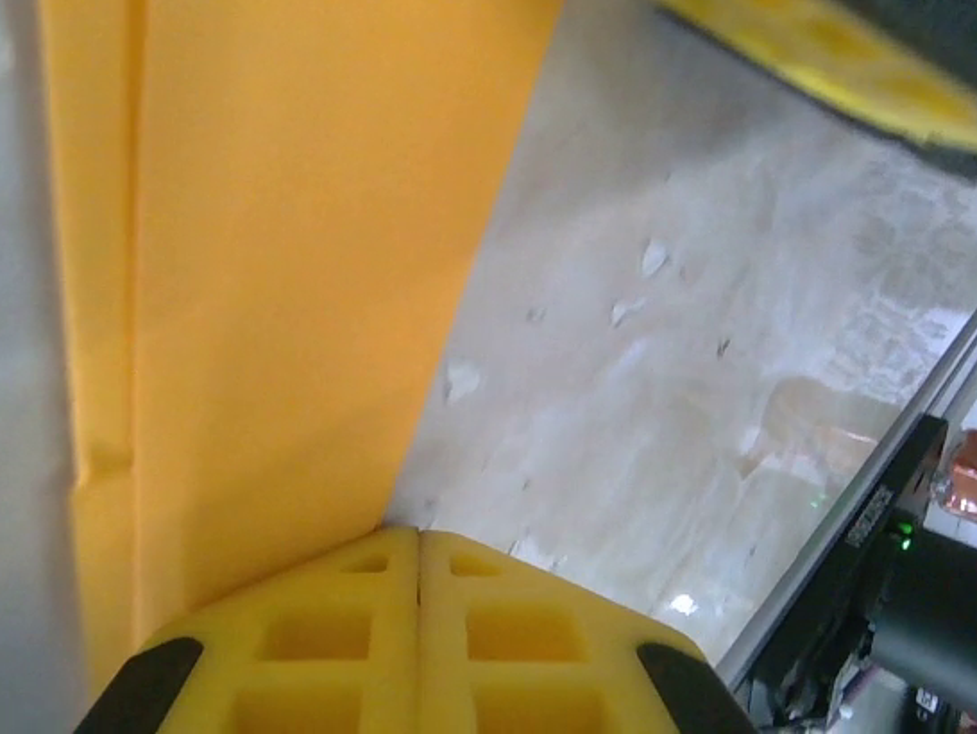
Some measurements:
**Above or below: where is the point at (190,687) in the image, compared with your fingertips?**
below

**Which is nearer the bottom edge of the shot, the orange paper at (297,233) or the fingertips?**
the fingertips

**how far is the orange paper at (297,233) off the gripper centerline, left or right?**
left: 1.2 cm

